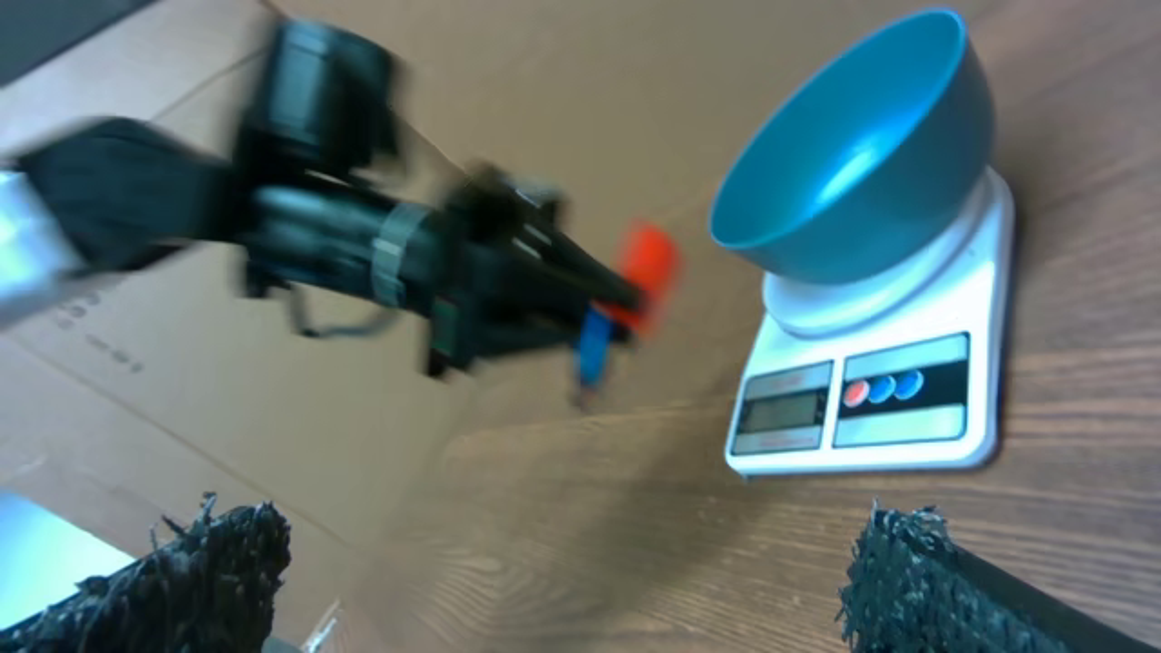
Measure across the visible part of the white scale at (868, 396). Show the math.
True size ≈ 13.2 cm
Opposite edges: (767, 315), (1002, 333)
Size in pixels = √((1002 − 767)² + (333 − 315)²) = 236 px
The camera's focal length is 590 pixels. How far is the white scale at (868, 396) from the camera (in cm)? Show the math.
Depth = focal length × true size ÷ size in pixels = 590 × 13.2 ÷ 236 = 33.0 cm
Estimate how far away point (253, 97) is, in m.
0.28
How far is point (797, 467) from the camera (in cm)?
31.8
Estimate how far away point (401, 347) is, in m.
1.00
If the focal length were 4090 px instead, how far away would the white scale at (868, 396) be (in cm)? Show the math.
Depth = focal length × true size ÷ size in pixels = 4090 × 13.2 ÷ 236 = 228.8 cm
